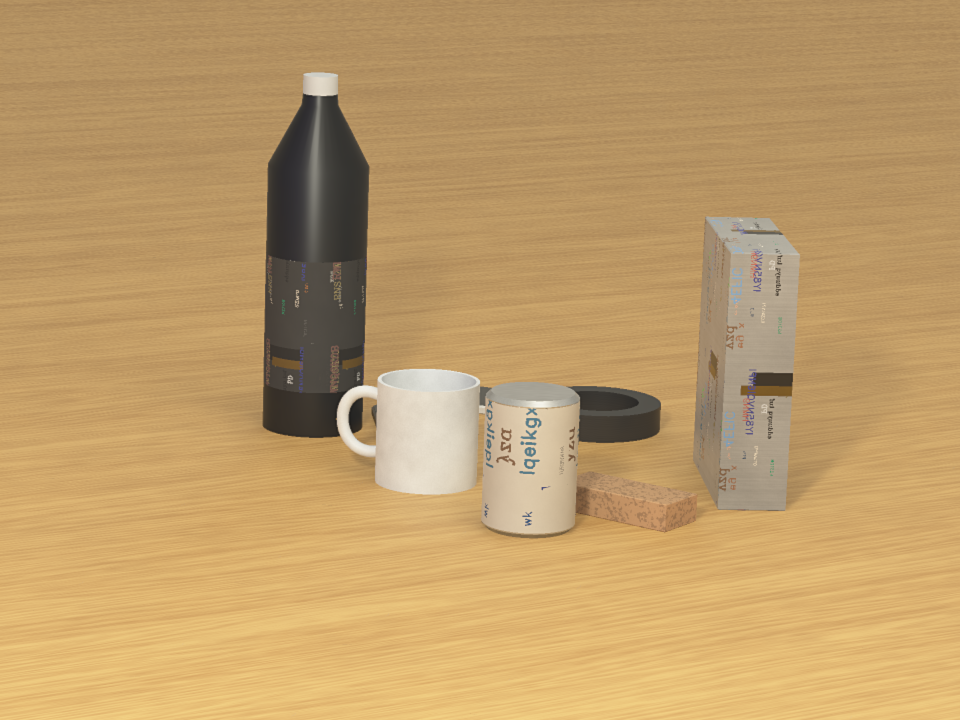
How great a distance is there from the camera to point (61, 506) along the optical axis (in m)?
2.611

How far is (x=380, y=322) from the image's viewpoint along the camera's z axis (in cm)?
333.3

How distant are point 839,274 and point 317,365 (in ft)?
3.252

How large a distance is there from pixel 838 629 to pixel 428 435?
1.487 feet

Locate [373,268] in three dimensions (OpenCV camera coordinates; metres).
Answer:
(-0.117, -0.100, 3.608)

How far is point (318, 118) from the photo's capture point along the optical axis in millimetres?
2819

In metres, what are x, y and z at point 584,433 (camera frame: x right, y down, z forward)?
(0.091, 0.064, 2.874)

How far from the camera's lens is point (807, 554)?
2549 millimetres

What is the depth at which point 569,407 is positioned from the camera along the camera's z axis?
255.3cm

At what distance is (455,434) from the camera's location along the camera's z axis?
2.681 meters

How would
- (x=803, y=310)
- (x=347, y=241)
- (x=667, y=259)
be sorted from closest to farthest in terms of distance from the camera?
(x=347, y=241) → (x=803, y=310) → (x=667, y=259)

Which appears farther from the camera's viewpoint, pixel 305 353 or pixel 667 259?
pixel 667 259

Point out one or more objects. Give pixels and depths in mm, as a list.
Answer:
- bottle (315, 269): 2824 mm

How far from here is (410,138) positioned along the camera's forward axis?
14.825 ft

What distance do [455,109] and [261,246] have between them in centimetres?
113.5

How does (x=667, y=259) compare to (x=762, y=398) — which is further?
(x=667, y=259)

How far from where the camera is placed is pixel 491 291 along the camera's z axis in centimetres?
350.7

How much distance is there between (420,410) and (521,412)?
0.151m
